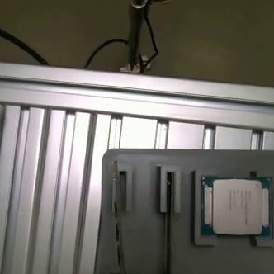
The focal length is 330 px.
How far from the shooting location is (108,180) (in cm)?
26.8

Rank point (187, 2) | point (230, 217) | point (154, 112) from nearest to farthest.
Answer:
1. point (230, 217)
2. point (154, 112)
3. point (187, 2)

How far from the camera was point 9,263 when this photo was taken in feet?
0.853

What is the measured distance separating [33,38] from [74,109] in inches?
38.54

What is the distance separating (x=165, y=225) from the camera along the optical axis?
0.852ft

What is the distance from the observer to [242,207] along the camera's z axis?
25.6 centimetres

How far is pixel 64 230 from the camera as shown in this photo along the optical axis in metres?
0.265

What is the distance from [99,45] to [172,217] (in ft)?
3.233

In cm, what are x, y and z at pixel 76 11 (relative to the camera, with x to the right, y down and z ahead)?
(-21.8, -44.8, 117.2)

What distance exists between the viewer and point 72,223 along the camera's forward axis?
26.6 centimetres

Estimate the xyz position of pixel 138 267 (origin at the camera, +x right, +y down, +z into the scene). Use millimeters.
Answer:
(1, 106, 258)

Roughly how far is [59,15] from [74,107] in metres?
1.002

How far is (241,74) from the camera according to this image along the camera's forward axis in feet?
3.888

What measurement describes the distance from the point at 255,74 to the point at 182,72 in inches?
9.81

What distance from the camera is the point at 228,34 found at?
3.960 feet

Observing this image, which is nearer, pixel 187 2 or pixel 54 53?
pixel 54 53

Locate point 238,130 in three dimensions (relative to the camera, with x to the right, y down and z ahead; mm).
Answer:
(84, -5, 285)

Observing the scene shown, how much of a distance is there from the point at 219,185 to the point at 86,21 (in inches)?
41.07

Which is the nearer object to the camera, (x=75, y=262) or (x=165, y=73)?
(x=75, y=262)

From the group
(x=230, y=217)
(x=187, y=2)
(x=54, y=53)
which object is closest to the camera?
(x=230, y=217)

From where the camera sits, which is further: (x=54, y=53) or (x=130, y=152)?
(x=54, y=53)

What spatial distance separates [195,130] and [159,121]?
31mm

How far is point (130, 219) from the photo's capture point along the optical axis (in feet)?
0.863
